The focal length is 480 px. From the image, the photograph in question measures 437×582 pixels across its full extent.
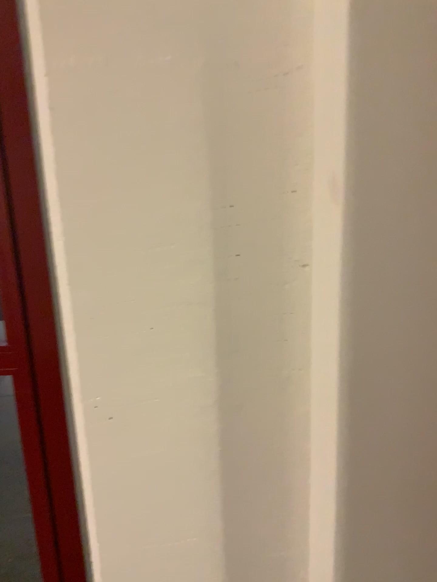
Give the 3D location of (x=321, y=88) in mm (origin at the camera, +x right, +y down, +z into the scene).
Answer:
(149, -283, 697)

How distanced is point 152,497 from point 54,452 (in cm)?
72

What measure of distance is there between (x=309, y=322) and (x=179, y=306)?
0.21 m

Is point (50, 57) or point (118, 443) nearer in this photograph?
point (50, 57)

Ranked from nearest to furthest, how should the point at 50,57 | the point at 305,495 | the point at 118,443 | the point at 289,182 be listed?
the point at 50,57 < the point at 289,182 < the point at 118,443 < the point at 305,495

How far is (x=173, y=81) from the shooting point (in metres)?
0.69

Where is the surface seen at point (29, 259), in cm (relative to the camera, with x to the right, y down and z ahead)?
(-51, -7, 131)

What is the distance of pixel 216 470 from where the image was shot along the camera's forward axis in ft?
2.81

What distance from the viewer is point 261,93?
719mm

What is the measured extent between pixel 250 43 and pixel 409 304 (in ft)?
1.48

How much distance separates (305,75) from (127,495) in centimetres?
74

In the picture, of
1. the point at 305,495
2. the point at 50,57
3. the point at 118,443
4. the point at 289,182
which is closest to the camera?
the point at 50,57

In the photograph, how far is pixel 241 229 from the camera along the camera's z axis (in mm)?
762

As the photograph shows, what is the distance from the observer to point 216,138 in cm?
72

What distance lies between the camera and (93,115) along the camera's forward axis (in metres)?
0.69

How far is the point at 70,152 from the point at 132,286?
0.22 m

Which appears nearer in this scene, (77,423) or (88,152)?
(88,152)

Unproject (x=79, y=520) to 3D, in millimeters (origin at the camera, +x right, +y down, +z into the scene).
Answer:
(-382, 655, 1338)

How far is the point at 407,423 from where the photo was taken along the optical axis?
777 mm

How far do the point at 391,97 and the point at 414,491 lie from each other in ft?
2.06

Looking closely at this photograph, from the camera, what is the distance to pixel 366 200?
2.24 feet

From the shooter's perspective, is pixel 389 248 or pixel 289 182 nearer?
pixel 389 248

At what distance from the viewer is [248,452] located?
857mm
